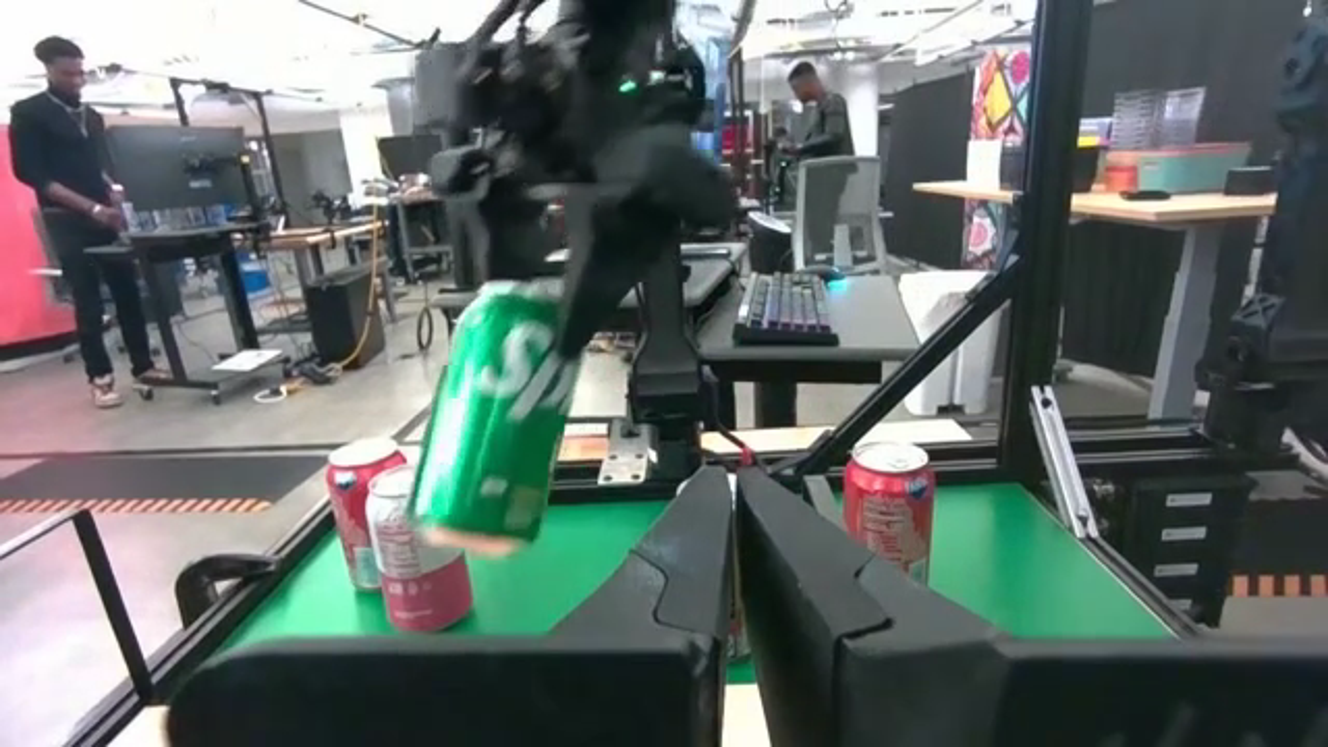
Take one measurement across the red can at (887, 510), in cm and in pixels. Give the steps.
Real size ≈ 6.2 cm
Edges: (845, 508), (932, 514)
Apparent size = √((932 - 845)² + (514 - 508)²) = 87 px
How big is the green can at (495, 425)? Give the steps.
Real size ≈ 12.5 cm
Edges: (467, 547), (530, 282)
Apparent size = √((530 - 467)² + (547 - 282)²) = 272 px
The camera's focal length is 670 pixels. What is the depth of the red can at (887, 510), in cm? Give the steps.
Distance = focal length · real size / apparent size = 670 · 6.2 / 87 = 47.7 cm
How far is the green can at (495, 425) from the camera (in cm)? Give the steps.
Distance = focal length · real size / apparent size = 670 · 12.5 / 272 = 30.8 cm
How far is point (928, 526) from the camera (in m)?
0.497
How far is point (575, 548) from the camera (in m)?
0.632
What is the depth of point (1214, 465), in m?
0.679
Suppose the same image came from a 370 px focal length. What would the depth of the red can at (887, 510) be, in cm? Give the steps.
Distance = focal length · real size / apparent size = 370 · 6.2 / 87 = 26.4 cm
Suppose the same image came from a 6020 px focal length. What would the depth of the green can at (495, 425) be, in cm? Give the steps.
Distance = focal length · real size / apparent size = 6020 · 12.5 / 272 = 276.7 cm
